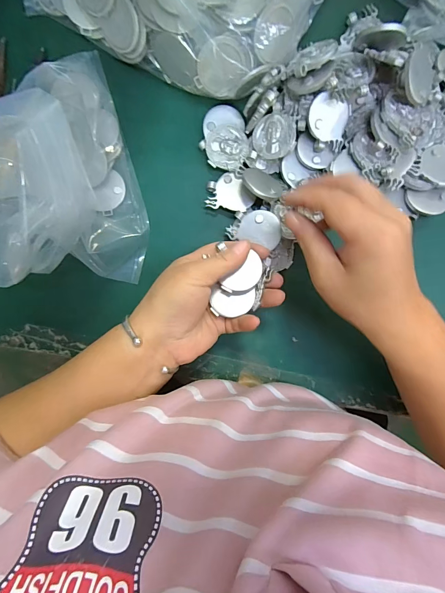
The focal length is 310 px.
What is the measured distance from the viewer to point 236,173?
29.2 centimetres

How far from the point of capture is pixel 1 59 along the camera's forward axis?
28.2cm

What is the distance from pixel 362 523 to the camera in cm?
14.7

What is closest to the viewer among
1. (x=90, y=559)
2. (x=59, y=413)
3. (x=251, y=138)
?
(x=90, y=559)

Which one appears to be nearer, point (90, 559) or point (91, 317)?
point (90, 559)

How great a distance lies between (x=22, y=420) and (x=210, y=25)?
321 millimetres

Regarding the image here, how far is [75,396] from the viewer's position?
0.23 meters

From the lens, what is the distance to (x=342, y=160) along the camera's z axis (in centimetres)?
29.0

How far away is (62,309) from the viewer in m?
0.30

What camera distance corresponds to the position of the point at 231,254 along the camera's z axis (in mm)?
244

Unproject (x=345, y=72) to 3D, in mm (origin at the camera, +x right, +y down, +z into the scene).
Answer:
(104, -190, 264)

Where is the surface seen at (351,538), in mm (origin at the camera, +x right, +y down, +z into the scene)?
(59, 111, 143)

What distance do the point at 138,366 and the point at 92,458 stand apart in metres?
0.07

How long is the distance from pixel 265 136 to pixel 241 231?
0.09m

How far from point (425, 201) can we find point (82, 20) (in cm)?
34.9

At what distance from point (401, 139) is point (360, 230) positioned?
0.14 m

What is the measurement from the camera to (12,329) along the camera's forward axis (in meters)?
0.30

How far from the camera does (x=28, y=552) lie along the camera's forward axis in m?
0.13

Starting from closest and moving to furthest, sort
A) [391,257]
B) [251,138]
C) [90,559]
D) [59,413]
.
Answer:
[90,559] < [391,257] < [59,413] < [251,138]

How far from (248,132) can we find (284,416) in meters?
0.25

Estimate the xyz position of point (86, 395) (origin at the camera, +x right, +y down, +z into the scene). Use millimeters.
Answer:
(-97, 71, 223)

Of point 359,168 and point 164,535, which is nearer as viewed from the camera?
point 164,535

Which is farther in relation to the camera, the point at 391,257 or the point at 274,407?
the point at 274,407
